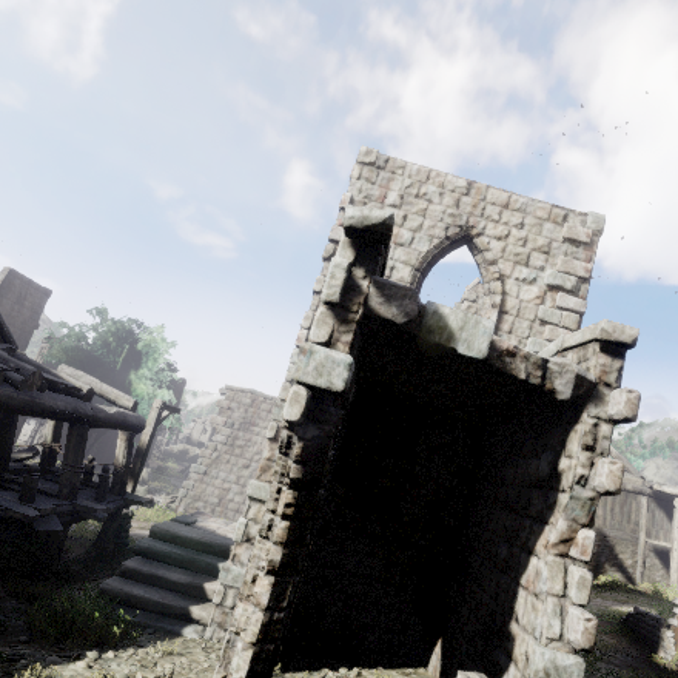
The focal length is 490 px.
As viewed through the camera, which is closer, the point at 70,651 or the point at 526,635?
the point at 526,635

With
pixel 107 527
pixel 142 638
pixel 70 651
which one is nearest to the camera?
pixel 70 651

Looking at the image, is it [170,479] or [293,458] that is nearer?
[293,458]

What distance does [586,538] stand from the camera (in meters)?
5.35

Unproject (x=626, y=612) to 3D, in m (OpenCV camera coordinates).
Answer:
(10.11, 9.59, 15.78)

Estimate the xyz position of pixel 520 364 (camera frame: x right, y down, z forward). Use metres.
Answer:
(2.12, 0.30, 5.53)

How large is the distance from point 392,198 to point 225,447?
16968 millimetres

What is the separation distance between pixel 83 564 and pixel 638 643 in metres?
15.5

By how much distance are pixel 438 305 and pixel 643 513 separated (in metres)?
25.3

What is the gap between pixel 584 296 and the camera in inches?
429

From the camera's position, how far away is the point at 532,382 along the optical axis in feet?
18.3

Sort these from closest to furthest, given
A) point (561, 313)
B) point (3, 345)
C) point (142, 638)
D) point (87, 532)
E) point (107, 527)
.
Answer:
1. point (142, 638)
2. point (561, 313)
3. point (3, 345)
4. point (107, 527)
5. point (87, 532)

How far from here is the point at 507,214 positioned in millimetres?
11420

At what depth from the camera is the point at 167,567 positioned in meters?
11.1

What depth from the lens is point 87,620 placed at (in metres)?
8.04

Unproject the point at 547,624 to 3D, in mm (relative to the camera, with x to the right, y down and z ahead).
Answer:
(2292, 3123, 4989)

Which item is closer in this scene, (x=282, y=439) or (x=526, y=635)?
(x=282, y=439)

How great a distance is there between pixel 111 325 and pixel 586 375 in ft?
107

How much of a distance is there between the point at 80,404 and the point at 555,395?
1095 cm

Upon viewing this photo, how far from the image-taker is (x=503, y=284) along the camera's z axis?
11.0 metres

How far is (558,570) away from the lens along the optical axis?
17.6ft

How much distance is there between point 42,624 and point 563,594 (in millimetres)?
8249

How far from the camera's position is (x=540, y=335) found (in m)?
10.7
